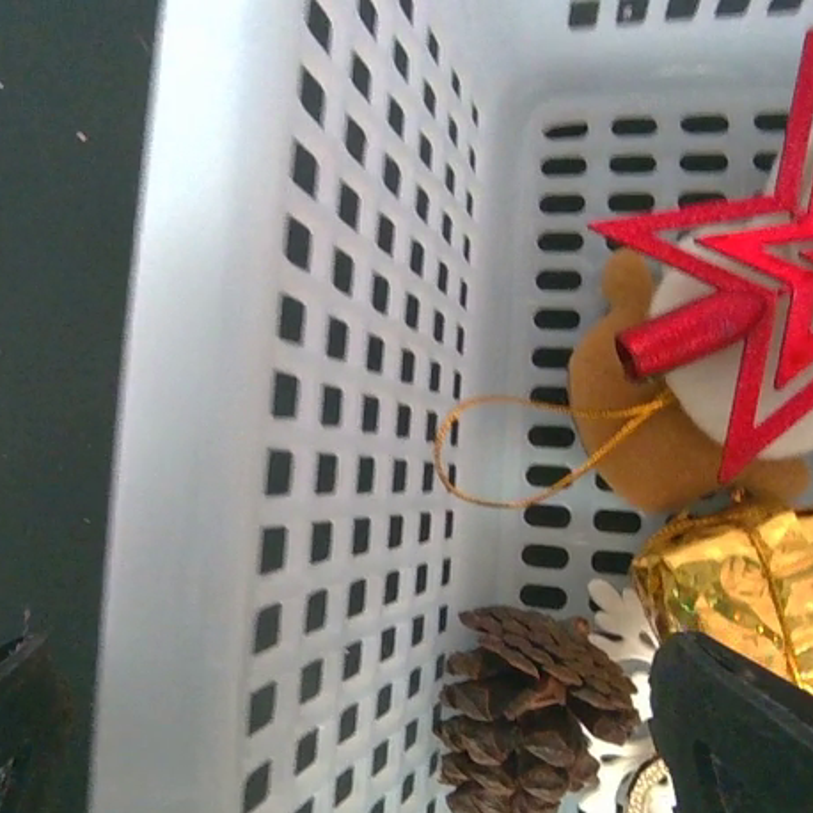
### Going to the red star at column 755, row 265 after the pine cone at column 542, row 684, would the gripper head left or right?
right

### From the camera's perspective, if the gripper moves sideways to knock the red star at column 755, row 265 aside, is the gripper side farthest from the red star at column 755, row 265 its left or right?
left

